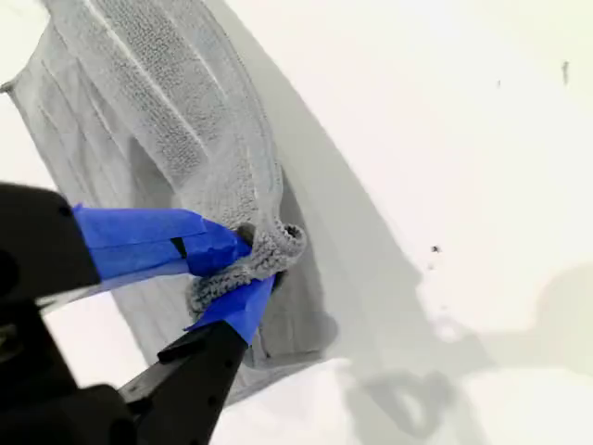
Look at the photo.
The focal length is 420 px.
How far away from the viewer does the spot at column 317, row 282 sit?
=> The estimated depth of the spot at column 317, row 282 from the camera is 23.7 cm.
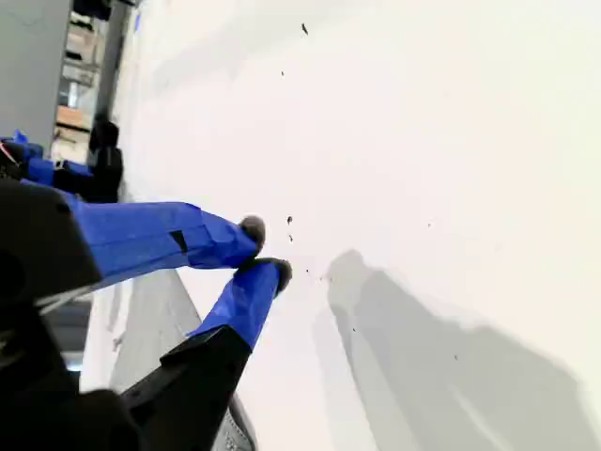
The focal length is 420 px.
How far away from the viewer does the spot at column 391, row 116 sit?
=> The estimated depth of the spot at column 391, row 116 from the camera is 14.6 cm.
